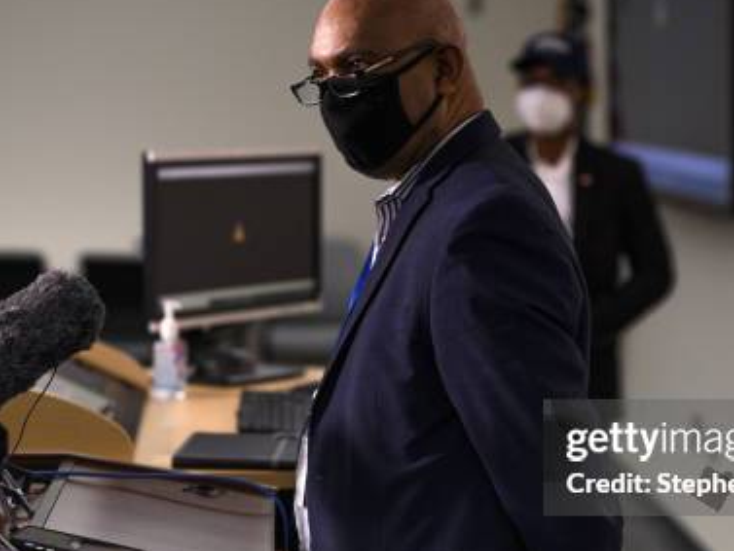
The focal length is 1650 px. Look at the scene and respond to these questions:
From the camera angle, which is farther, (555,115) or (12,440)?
(555,115)

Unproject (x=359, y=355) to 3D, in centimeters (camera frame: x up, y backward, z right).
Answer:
(-9, -187, -1)

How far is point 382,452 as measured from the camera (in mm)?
1825

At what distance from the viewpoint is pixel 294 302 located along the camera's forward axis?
4.00 meters

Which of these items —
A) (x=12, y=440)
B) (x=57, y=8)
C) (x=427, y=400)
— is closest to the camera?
(x=427, y=400)

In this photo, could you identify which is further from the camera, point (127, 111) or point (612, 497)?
point (127, 111)

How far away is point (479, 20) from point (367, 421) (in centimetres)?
571

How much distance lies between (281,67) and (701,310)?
299 centimetres

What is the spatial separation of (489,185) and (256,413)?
4.60 ft

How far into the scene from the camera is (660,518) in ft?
18.0

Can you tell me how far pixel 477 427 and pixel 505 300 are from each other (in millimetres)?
137

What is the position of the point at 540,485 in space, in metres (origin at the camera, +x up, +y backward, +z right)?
(-0.22, -1.75, 0.18)

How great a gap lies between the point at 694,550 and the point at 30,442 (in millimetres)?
2829

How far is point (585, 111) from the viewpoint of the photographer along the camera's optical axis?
6378mm

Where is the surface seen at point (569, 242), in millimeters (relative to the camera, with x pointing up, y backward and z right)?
(37, -1849, 227)

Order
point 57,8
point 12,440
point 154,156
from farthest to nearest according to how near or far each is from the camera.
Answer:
point 57,8
point 154,156
point 12,440

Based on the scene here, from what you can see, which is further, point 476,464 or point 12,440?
point 12,440

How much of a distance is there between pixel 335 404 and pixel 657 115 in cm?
331

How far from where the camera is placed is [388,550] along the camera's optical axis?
1.83m

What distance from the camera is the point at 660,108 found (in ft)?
16.3

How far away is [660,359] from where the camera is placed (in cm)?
548

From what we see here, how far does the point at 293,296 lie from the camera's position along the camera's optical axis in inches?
158

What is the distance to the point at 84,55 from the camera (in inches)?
286
